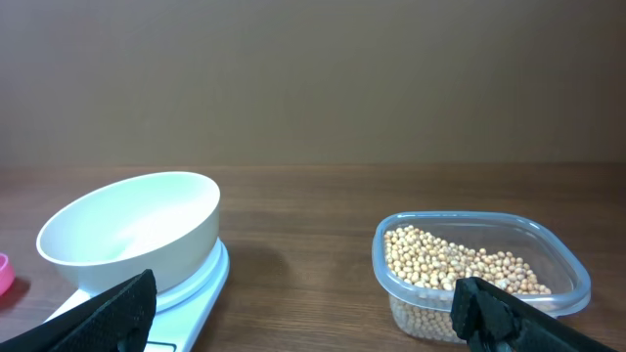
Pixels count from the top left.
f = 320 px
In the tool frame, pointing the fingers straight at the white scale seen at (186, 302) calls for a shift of 121 mm left and 168 mm down.
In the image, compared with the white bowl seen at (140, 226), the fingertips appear lower.
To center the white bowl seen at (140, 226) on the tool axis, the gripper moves 210 mm left and 146 mm down.
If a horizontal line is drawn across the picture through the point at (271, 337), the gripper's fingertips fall above it.
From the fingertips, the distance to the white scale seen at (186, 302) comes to 258 mm.
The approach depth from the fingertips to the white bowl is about 253 mm.
